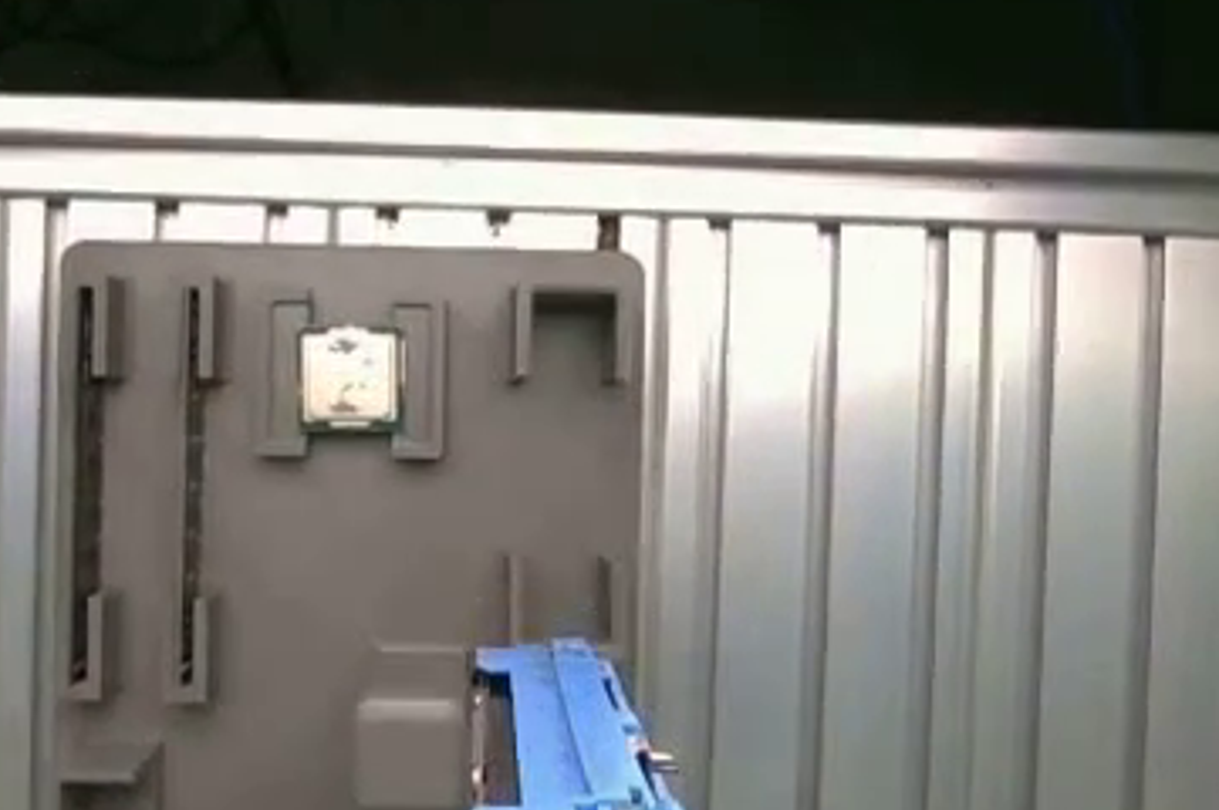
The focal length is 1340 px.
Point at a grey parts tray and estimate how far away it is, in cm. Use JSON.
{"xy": [349, 467], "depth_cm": 47.3}
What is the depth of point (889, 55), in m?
1.309
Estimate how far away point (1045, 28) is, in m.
1.310
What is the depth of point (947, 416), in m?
0.484
